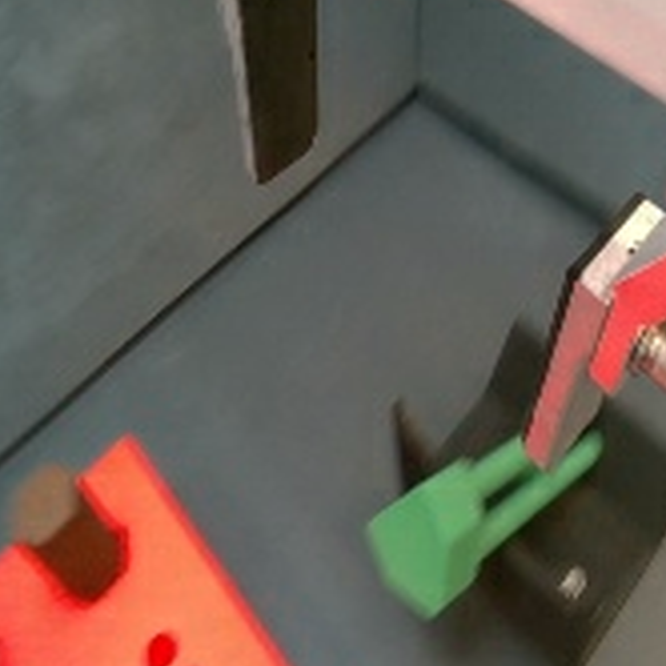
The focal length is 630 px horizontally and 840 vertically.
Q1. Tell me the distance from the viewpoint to the spot at pixel (x=194, y=659). (in inches)
A1. 11.5 inches

Q2. Which is nearer in depth, the spot at pixel (x=475, y=459) or the spot at pixel (x=2, y=10)?
A2. The spot at pixel (x=475, y=459)

Q3. Is distance camera to the spot at pixel (x=531, y=643) smaller than 5.3 inches? Yes or no?
A3. No

Q4. Say the depth of the spot at pixel (x=326, y=130). (in inches)
A4. 20.5 inches

Q5. Judging from the image, how far is the spot at pixel (x=286, y=318) from the spot at pixel (x=475, y=459)? (in inches)
A5. 6.3 inches

Q6. So is the spot at pixel (x=286, y=318) further from the camera than 10 inches, would you say? Yes or no?
A6. Yes

Q7. Can you estimate how far the spot at pixel (x=2, y=10) is from the spot at pixel (x=134, y=355)? (in inches)
A7. 7.4 inches

Q8. Compute the norm of the vector from the spot at pixel (x=194, y=659) to the spot at pixel (x=326, y=130). (in inches)
A8. 13.2 inches

